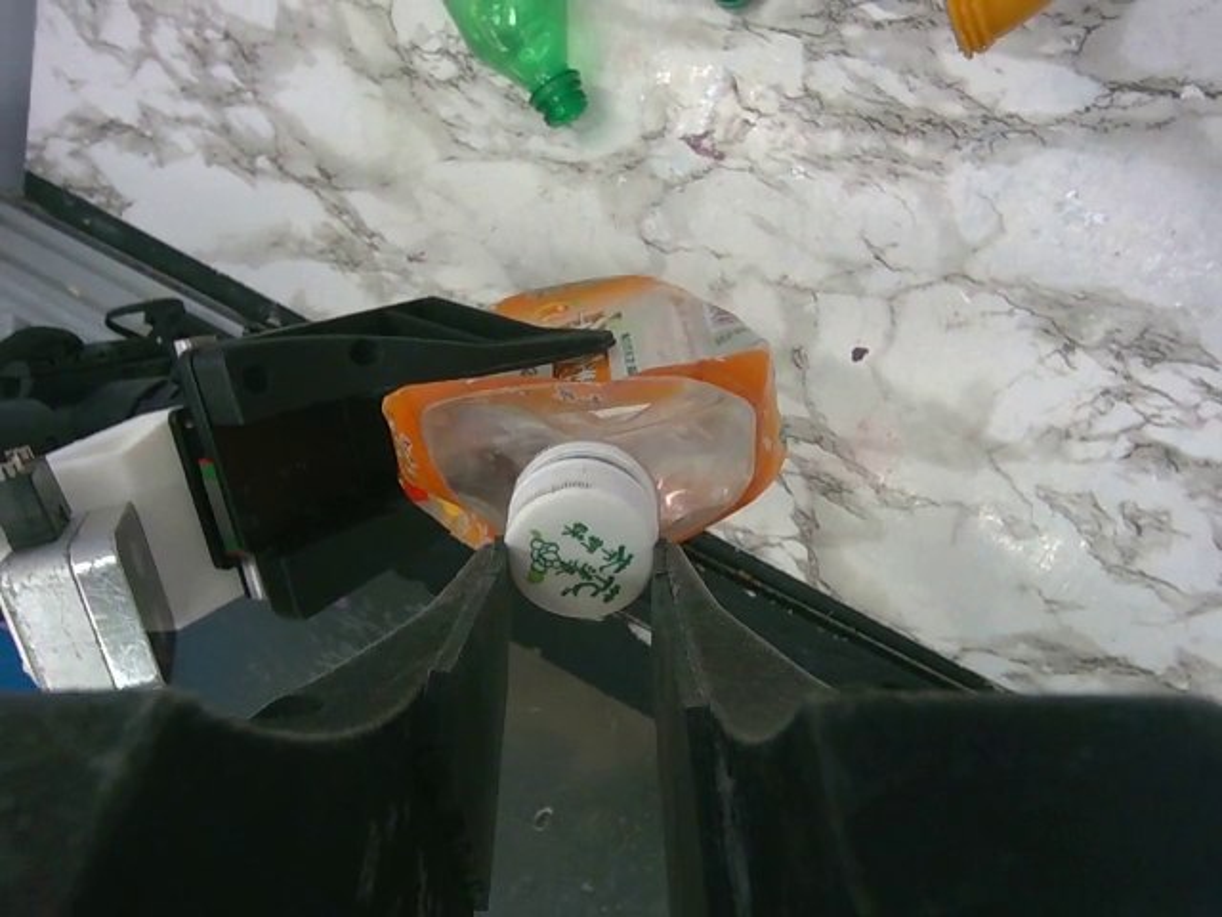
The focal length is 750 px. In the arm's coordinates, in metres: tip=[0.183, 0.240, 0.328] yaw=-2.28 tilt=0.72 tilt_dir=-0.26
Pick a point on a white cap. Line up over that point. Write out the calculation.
White cap: pixel (583, 505)
Spot straight below the gripper: (587, 562)
Offset right in the picture: about 0.003 m
Offset up in the picture: about 0.013 m
Picture right, in the arm's axes = (cos(yaw), sin(yaw)) = (cos(-2.28), sin(-2.28)) = (-0.651, -0.759)
Picture up, in the arm's axes = (-sin(yaw), cos(yaw)) = (0.759, -0.651)
Move = offset right * picture right + offset up * picture up = 0.003 * (-0.651, -0.759) + 0.013 * (0.759, -0.651) = (0.008, -0.011) m
Goal = tip + move = (0.183, 0.240) + (0.008, -0.011) = (0.191, 0.229) m
Distance to move = sqrt(0.008^2 + (-0.011)^2) = 0.014 m
Lined up before the move (within 0.02 m)? 0.014 < 0.02, so yes
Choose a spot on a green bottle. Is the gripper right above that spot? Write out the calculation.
Green bottle: pixel (520, 37)
Spot straight below the gripper: (587, 562)
Offset right in the picture: about -0.146 m
Offset up in the picture: about 0.183 m
Picture right, in the arm's axes = (cos(yaw), sin(yaw)) = (cos(-2.28), sin(-2.28)) = (-0.651, -0.759)
Picture up, in the arm's axes = (-sin(yaw), cos(yaw)) = (0.759, -0.651)
Move = offset right * picture right + offset up * picture up = -0.146 * (-0.651, -0.759) + 0.183 * (0.759, -0.651) = (0.234, -0.008) m
Goal = tip + move = (0.183, 0.240) + (0.234, -0.008) = (0.417, 0.232) m
Distance to move = sqrt(0.234^2 + (-0.008)^2) = 0.234 m
Lined up (within 0.02 m)? 0.234 >= 0.02, so no
